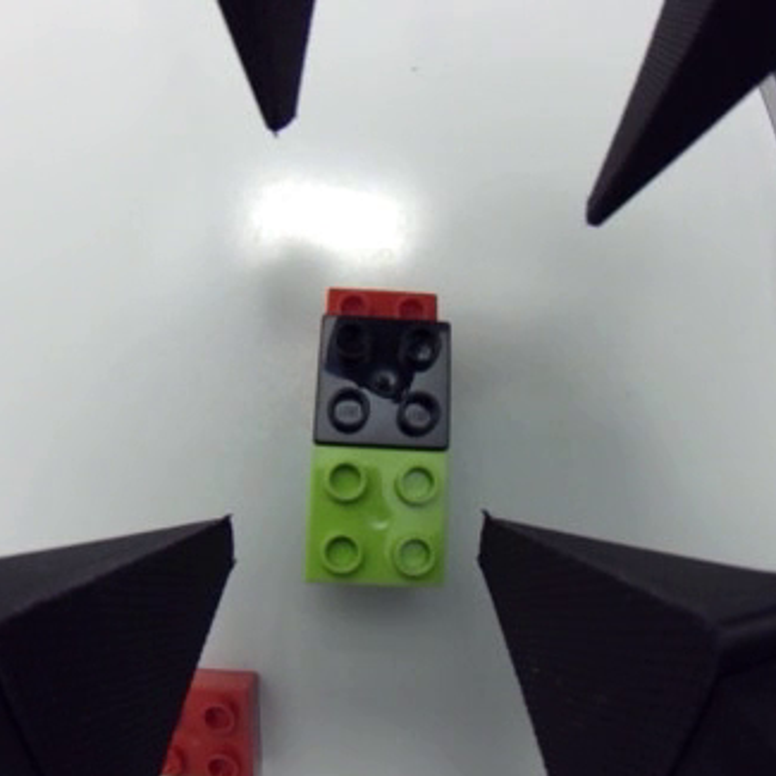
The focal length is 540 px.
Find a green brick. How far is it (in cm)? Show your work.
Pixel: (378, 516)
Edges: (308, 513), (446, 520)
Size in the image = √((446 - 308)² + (520 - 513)²) = 138 px
Physical size ≈ 3.1 cm
Distance = focal length · physical size / size in the image = 540 · 3.1 / 138 = 12.1 cm
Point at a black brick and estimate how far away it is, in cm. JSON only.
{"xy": [378, 380], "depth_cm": 12.6}
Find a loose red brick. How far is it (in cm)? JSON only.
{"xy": [211, 727], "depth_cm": 12.2}
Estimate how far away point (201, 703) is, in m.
0.124
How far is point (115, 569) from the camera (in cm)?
6.9
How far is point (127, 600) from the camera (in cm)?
7.2
